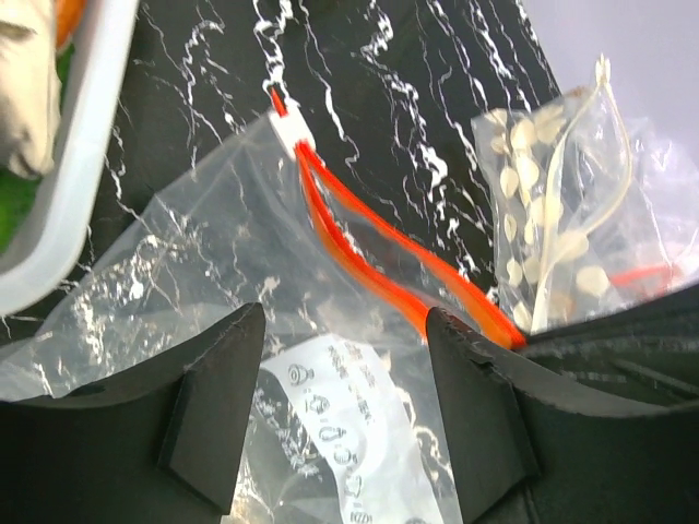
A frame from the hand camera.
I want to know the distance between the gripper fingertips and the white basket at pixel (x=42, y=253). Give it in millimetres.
119 millimetres

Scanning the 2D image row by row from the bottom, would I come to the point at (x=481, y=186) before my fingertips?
no

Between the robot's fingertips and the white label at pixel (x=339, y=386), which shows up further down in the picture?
the white label at pixel (x=339, y=386)

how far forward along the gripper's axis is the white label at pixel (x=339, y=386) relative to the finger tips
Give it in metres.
0.052 metres

